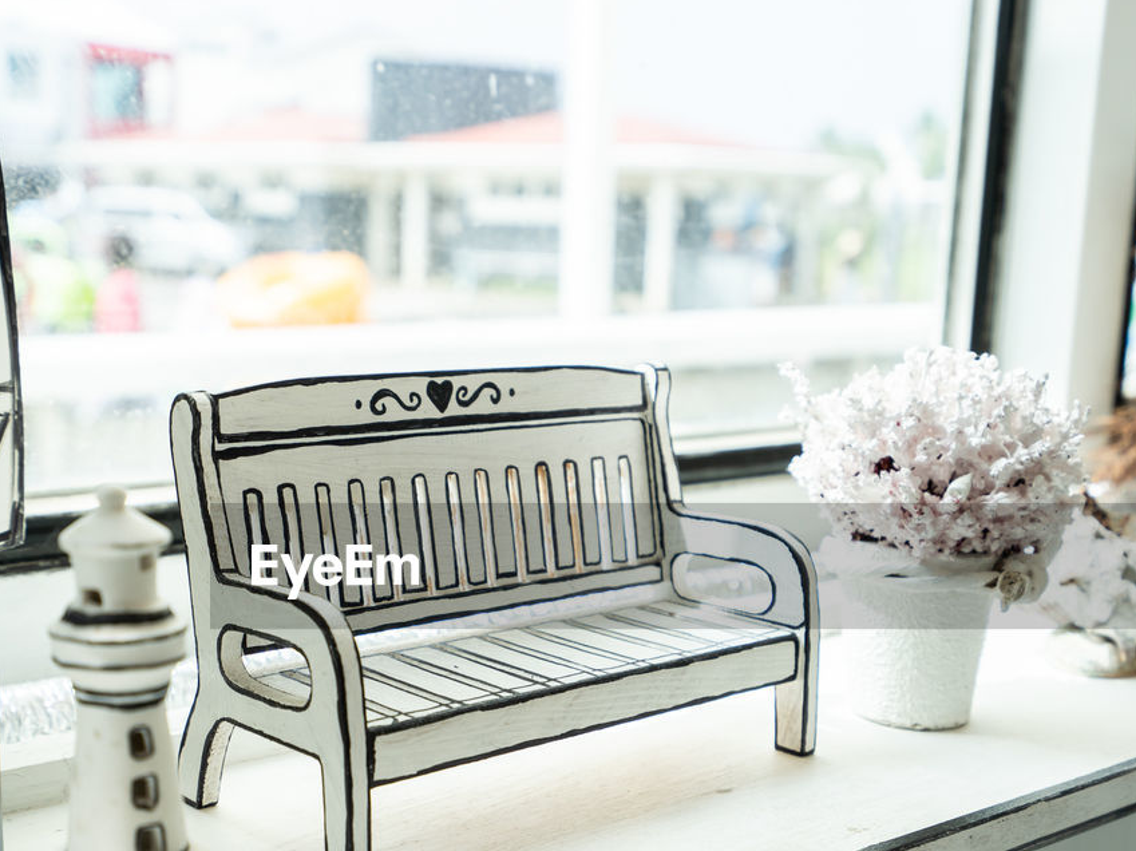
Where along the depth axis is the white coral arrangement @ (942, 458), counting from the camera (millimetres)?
1057
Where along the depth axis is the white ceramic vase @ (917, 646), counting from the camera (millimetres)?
1108
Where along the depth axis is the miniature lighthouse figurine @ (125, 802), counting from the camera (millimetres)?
813
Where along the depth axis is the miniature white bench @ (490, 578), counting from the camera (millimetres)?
1027
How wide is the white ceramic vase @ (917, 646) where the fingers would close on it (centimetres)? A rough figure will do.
8
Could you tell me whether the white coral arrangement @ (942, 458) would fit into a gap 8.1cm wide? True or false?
False.
